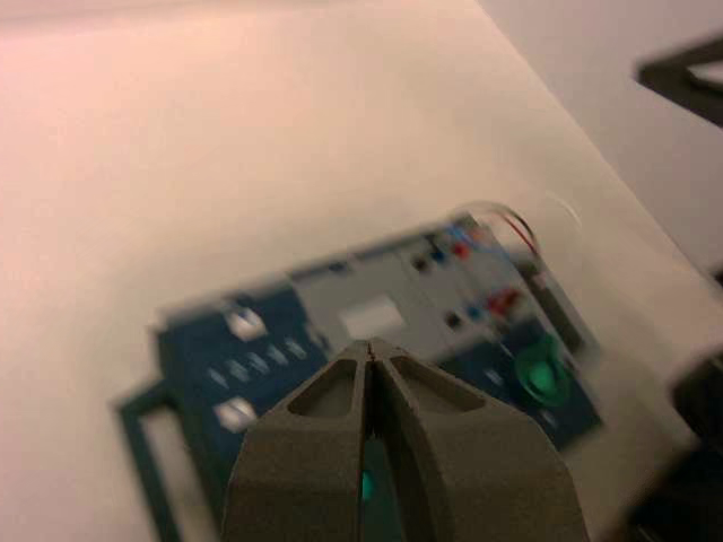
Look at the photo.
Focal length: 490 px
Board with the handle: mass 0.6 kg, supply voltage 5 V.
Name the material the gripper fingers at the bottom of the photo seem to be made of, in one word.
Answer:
Plastic
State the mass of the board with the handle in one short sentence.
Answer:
The board with the handle has a mass of 0.6 kg.
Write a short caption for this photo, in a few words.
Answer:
Gripper above an electronics task board
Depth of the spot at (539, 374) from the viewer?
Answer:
About 0.393m.
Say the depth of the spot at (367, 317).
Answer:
About 0.390m.
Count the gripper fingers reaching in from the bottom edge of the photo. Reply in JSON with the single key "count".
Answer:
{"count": 2}
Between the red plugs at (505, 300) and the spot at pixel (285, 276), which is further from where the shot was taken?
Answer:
The red plugs at (505, 300).
